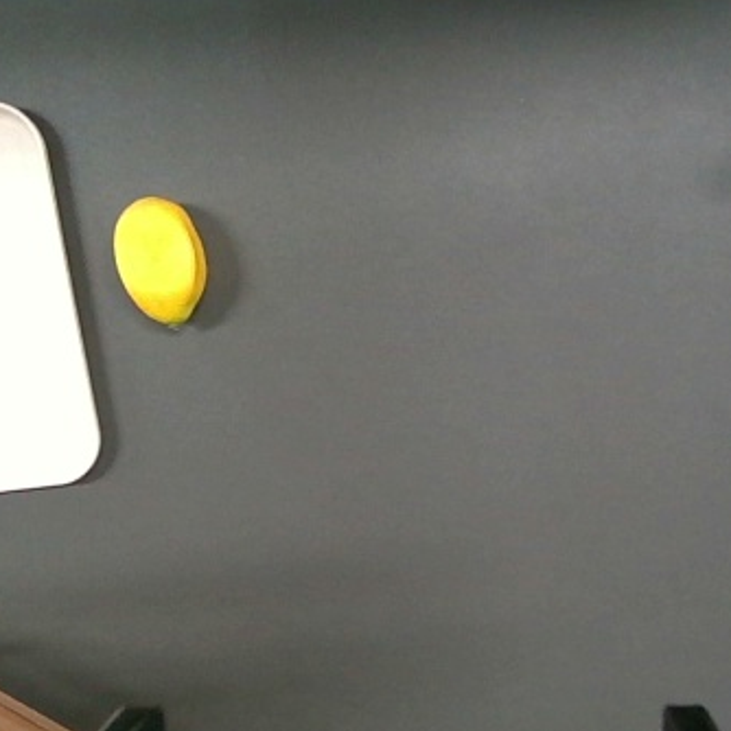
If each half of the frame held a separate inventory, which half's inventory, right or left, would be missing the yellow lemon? right
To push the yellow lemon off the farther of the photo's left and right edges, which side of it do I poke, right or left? left
